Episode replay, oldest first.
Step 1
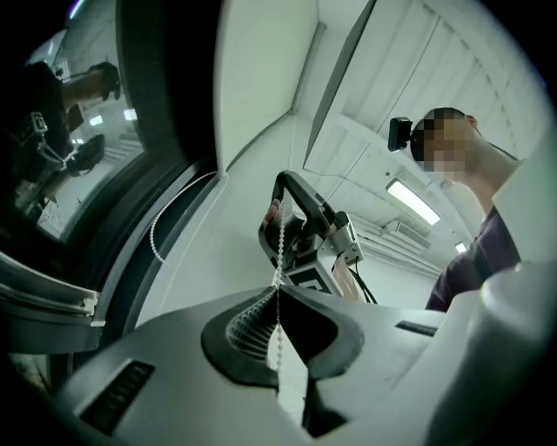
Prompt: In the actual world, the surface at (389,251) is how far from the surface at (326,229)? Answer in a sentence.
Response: Measured point to point, the surface at (389,251) and the surface at (326,229) are 2953 millimeters apart.

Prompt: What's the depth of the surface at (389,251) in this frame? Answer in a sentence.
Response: Relative to the camera, the surface at (389,251) sits at a depth of 2149 millimeters.

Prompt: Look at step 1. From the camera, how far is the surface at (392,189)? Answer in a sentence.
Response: The distance from the camera to the surface at (392,189) is 1265 millimeters.

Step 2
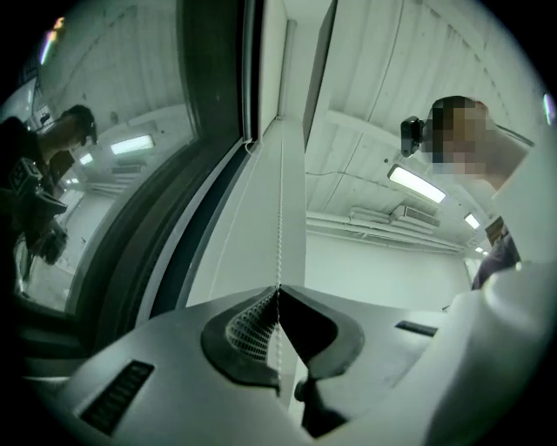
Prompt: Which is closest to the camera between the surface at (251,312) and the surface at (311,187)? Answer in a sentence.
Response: Of the surface at (311,187) and the surface at (251,312), the one nearer the lens is the surface at (251,312).

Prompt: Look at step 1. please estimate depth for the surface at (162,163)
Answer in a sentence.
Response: Judging by eye, the surface at (162,163) is 210 millimeters from the camera.

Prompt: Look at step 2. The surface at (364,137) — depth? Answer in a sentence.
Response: The distance from the camera to the surface at (364,137) is 1238 millimeters.

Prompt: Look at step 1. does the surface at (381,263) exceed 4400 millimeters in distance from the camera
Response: nope

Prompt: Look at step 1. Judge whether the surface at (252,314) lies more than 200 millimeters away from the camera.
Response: nope

